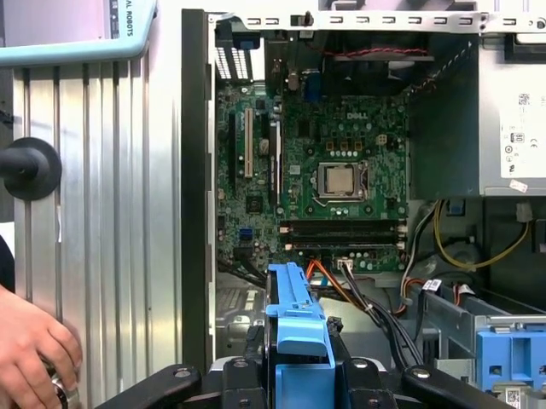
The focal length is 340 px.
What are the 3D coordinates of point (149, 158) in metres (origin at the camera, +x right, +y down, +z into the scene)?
(-0.164, -0.066, 0.447)

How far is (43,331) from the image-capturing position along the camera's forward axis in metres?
0.42

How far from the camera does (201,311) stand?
0.28 metres

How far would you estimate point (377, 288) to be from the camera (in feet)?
1.45

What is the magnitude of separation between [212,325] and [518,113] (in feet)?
1.06

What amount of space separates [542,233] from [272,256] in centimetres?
27.7

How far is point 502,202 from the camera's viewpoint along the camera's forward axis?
0.41 meters

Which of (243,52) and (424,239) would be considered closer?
(243,52)

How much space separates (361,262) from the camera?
0.42 meters

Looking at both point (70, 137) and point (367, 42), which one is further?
point (70, 137)

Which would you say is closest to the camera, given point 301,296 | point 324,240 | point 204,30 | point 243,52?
point 301,296

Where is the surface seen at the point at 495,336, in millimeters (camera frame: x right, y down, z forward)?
(187, 108, 281)

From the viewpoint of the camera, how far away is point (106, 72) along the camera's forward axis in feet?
1.47

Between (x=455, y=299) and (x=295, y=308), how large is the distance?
30.3 cm

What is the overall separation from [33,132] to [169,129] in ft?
0.60

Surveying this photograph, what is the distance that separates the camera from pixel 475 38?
11.79 inches

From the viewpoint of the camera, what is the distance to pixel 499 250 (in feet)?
1.35

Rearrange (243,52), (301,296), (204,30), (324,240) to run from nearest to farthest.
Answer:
(301,296)
(204,30)
(243,52)
(324,240)

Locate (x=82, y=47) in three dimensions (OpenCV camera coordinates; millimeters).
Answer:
(-234, -198, 410)

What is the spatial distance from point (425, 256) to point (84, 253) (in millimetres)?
451

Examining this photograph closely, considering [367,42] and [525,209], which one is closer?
[367,42]

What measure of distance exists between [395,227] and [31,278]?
0.49 metres

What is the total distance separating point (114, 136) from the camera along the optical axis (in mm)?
447
